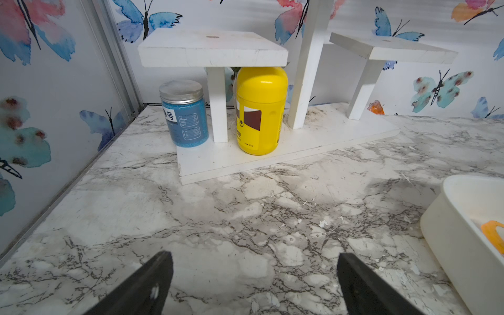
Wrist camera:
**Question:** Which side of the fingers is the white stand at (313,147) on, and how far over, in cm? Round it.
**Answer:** 11 right

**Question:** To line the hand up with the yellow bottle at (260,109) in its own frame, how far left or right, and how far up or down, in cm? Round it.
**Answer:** 1 right; 4 up

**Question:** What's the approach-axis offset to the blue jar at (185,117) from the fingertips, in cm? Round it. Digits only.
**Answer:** 20

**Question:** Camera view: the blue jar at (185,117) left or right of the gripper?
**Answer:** left

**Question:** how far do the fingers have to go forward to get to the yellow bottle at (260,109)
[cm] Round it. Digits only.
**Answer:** 18

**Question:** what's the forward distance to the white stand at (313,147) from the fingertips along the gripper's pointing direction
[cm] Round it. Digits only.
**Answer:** 23

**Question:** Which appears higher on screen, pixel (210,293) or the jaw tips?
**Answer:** The jaw tips

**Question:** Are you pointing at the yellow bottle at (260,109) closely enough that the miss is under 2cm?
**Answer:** Nope

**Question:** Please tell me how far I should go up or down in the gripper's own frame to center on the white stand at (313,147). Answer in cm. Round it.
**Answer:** 4 down

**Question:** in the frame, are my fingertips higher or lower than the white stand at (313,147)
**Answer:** Lower

